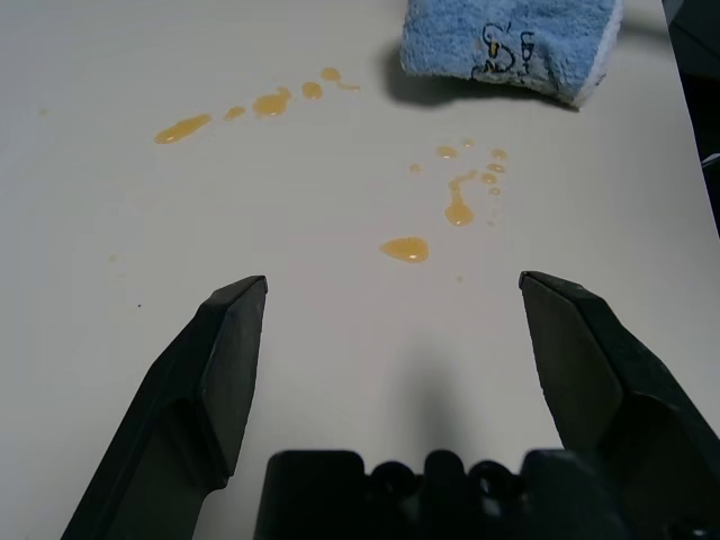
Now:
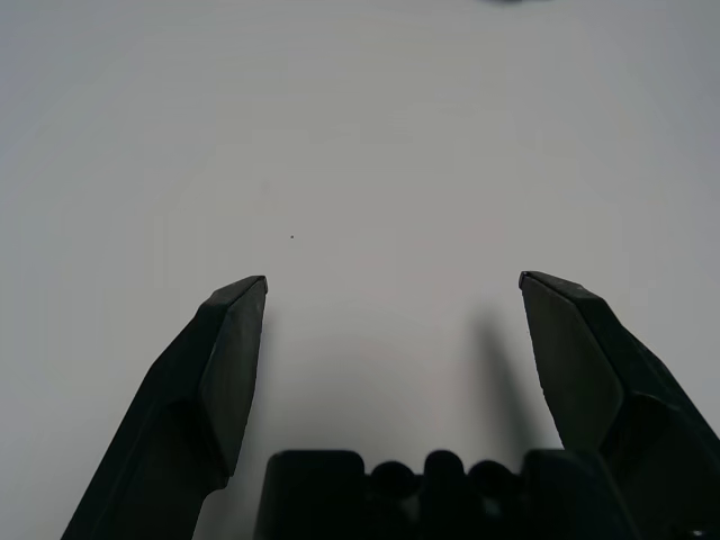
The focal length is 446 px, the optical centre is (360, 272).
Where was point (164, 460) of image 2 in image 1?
on the gripper
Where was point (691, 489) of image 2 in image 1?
on the gripper
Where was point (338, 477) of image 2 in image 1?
on the gripper
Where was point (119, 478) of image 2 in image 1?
on the gripper
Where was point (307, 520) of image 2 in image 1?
on the gripper
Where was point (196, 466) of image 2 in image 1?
on the gripper
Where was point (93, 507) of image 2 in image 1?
on the gripper
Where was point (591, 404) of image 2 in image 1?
on the gripper
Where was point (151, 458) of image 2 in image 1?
on the gripper
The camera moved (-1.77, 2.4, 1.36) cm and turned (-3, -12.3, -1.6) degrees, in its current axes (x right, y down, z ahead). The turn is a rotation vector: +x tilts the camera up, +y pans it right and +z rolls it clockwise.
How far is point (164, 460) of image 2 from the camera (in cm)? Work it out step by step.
Same point in image 1: it moves with the camera, so can't triangulate
Estimated depth ~ 7.0 cm
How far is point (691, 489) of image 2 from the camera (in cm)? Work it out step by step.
Same point in image 1: it moves with the camera, so can't triangulate
Estimated depth ~ 6.8 cm
